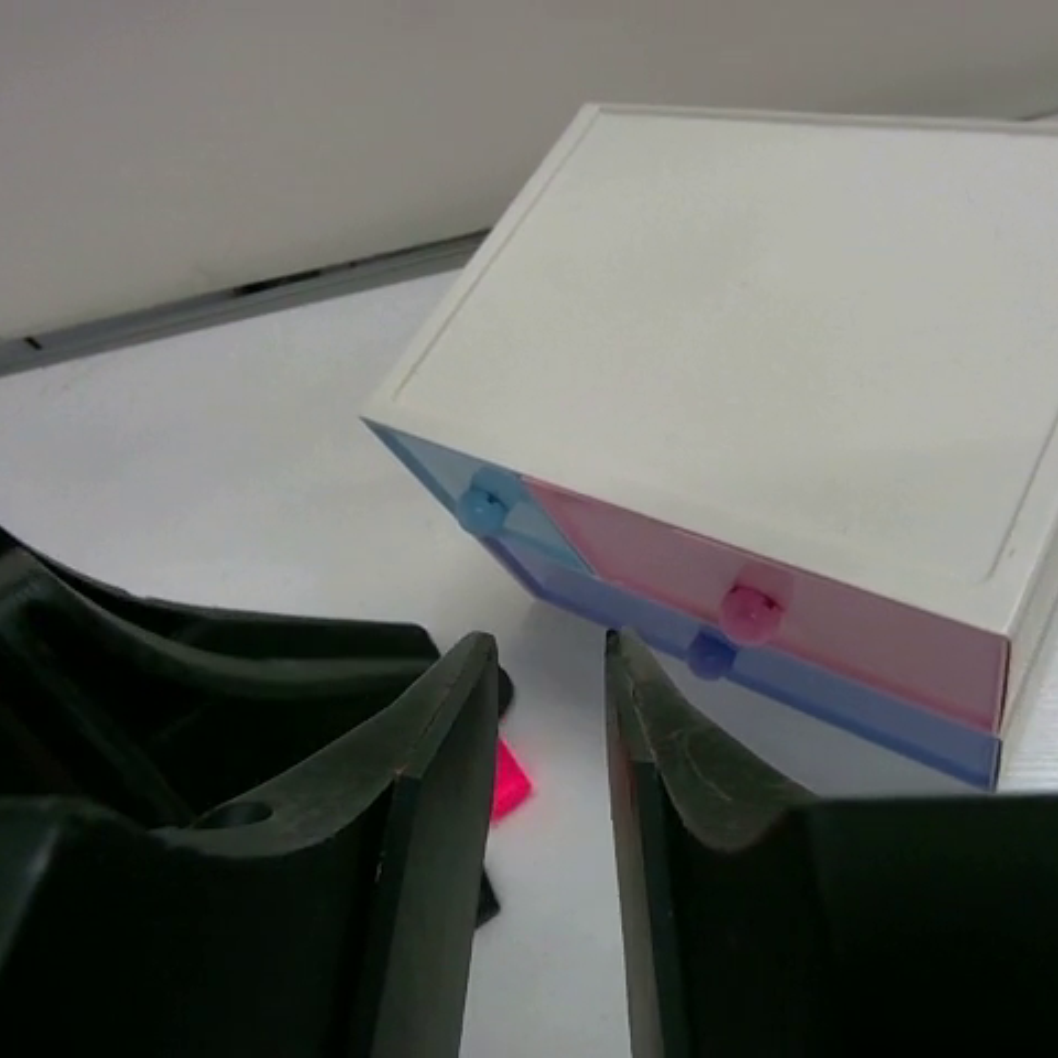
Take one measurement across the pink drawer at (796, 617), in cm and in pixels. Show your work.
Real size ~ 14.4 cm
Edge pixels: (570, 541), (1004, 688)
Size in the image = sqrt((1004 - 570)**2 + (688 - 541)**2) = 458 px
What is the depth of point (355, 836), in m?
0.067
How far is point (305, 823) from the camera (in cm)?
7.1
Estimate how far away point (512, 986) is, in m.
0.355
